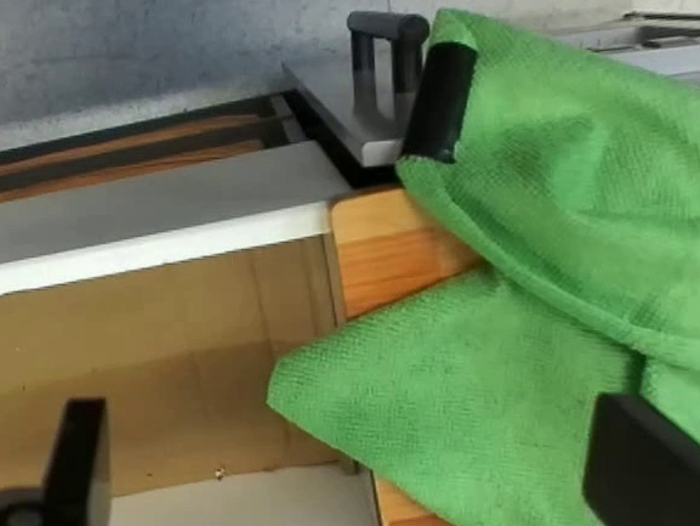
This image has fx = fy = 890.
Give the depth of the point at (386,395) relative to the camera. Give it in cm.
About 36.5 cm.
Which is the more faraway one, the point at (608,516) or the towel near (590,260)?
The towel near (590,260).
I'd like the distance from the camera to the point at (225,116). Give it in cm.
About 82.7 cm.
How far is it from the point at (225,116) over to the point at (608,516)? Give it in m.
About 0.708 m.
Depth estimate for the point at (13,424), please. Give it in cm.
About 45.1 cm.
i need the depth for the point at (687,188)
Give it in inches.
About 13.3 in.
